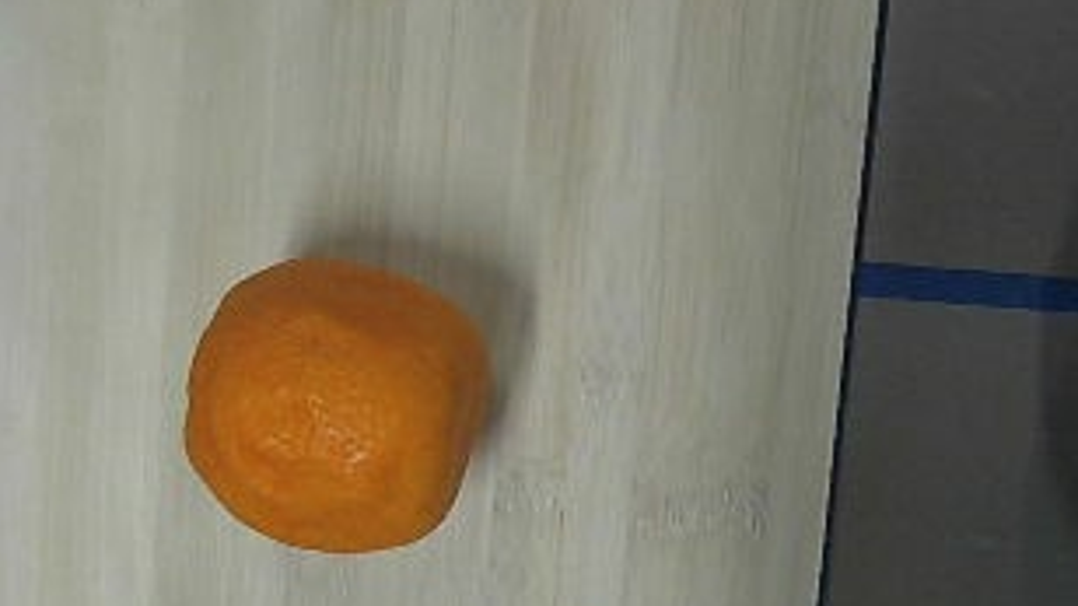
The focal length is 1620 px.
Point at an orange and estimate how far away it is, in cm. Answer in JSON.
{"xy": [341, 383], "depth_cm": 38.9}
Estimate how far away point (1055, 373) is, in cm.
45.9
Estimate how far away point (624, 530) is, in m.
0.461
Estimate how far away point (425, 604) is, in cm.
46.5
